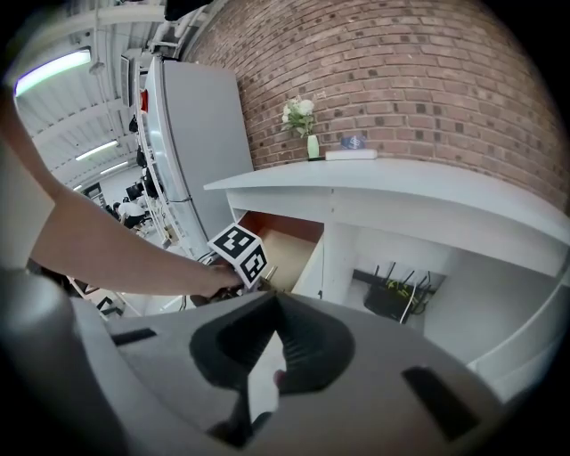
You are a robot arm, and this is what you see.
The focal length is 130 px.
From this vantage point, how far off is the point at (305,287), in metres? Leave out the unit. 0.228
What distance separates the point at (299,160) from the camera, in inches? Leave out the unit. 29.2
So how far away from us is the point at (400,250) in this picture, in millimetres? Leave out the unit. 447
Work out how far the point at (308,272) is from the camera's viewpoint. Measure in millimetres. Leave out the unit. 227
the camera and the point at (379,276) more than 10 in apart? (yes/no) Yes
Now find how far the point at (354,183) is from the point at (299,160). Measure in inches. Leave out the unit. 28.3
